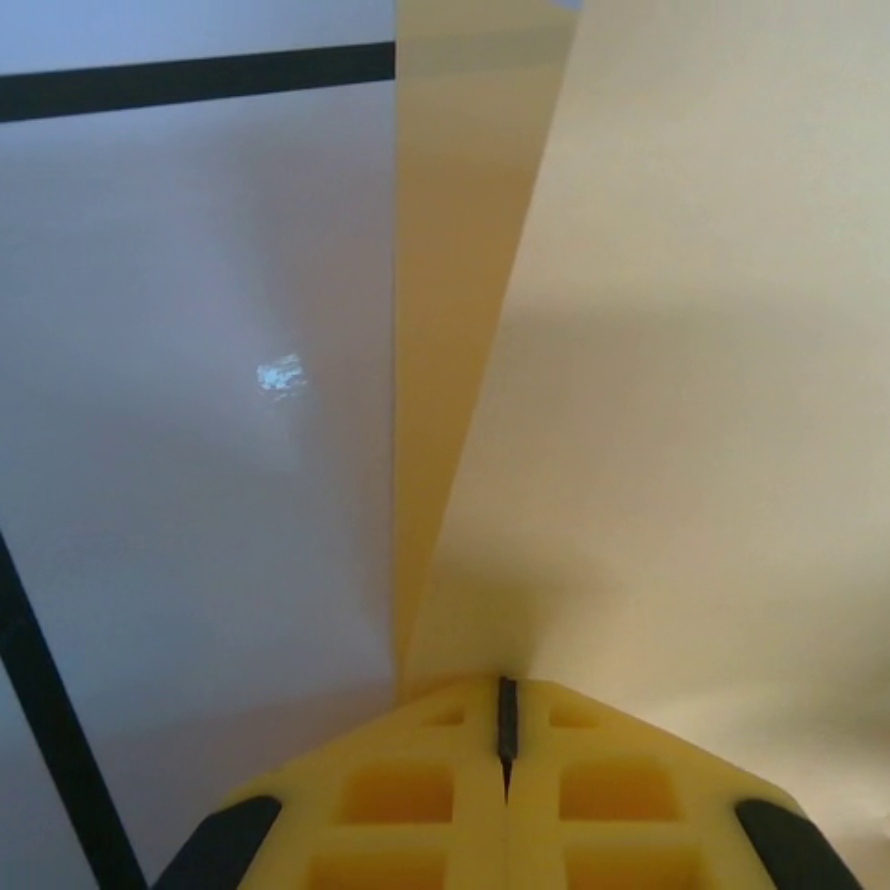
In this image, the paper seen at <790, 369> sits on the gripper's right.
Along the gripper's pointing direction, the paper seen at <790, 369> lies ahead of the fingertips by 3.7 centimetres.
